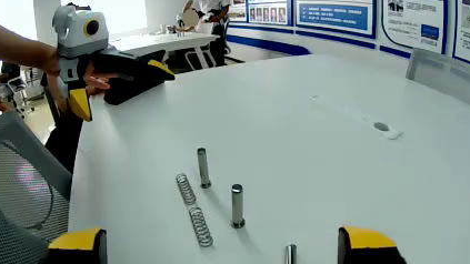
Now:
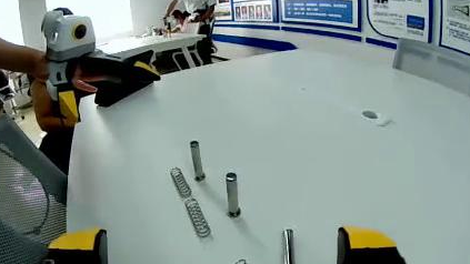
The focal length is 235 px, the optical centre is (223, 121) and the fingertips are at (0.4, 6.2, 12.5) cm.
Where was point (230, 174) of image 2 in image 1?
[236, 186]
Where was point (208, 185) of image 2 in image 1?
[213, 193]
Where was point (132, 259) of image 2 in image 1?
[134, 259]
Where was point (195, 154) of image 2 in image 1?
[201, 161]
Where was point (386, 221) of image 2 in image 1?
[389, 227]
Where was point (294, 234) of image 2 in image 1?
[297, 250]
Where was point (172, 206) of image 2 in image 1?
[176, 212]
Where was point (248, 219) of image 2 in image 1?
[251, 230]
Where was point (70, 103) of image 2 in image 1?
[81, 101]
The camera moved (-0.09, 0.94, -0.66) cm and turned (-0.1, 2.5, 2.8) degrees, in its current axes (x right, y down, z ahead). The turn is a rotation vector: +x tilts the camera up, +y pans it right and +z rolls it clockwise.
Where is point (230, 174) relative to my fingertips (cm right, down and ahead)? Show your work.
Match in image 1: (236, 186)
Lens distortion: small
Without the rotation = (236, 186) rotated by (0.1, -2.5, -2.8) degrees = (229, 185)
Disparity in y = 185 − 174 = 11 px
Pixels from centre = 185 − 121 = 64 px
Depth = (focal length × move down − pixels from centre × move ahead) ÷ disparity = (235 × 0.94 − 64 × (-0.66)) ÷ 11 = (220.9 − (-42.24)) ÷ 11 = 263.14 ÷ 11 = 23.9 cm
Right of the camera ≈ 0.8 cm
Down from the camera ≈ 5.6 cm
Offset = (right, down, depth) − fingertips = (0.8, 5.6, 23.9) − (0.4, 6.2, 12.5) = (0.4, -0.6, 11.4) cm
If I closed now, would that point be between the fingertips? no
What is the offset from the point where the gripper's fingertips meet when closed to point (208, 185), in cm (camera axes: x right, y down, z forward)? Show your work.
Match in image 1: (213, 193)
Lens distortion: small
Without the rotation = (213, 193) rotated by (0.1, -2.5, -2.8) degrees = (206, 193)
Disparity in y = 193 − 185 = 8 px, too small to triangulate
Depth ≈ 31.0 cm
Right of the camera ≈ -2.0 cm
Down from the camera ≈ 8.8 cm
Offset = (right, down, depth) − fingertips = (-2.0, 8.8, 31.0) − (0.4, 6.2, 12.5) = (-2.4, 2.6, 18.5) cm
If I closed now, would that point be between the fingertips? no
